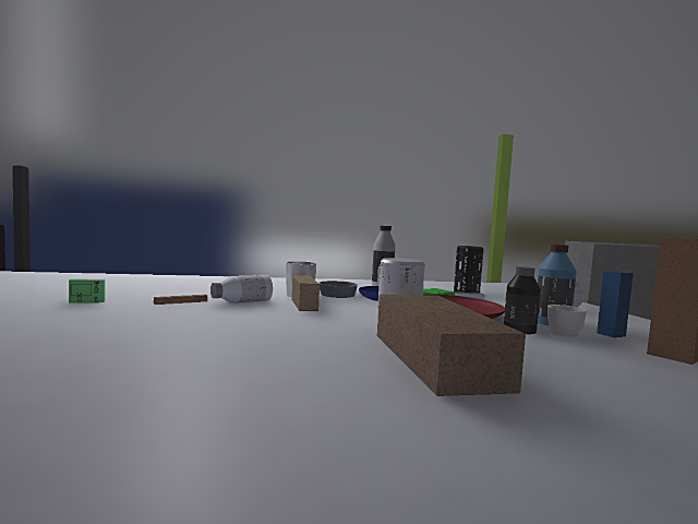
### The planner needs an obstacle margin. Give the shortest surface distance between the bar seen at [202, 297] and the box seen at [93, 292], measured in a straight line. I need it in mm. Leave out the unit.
84

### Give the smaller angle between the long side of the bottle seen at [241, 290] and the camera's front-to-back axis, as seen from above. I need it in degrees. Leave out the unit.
52

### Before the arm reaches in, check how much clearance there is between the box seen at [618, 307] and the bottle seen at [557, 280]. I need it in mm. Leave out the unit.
48

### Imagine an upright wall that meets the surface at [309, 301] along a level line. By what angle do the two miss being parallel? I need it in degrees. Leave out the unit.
0

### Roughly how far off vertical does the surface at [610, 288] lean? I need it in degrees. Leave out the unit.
0

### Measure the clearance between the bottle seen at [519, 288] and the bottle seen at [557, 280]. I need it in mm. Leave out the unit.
56

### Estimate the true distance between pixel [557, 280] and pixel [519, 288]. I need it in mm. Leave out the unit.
113

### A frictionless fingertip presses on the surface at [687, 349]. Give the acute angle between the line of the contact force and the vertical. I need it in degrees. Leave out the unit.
90

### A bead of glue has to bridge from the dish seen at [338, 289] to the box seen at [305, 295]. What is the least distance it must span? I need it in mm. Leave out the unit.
56

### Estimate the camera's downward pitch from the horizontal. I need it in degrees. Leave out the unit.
5

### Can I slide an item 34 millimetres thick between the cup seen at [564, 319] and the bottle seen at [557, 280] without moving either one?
no

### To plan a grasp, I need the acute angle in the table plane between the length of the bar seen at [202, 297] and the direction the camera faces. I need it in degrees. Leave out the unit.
56

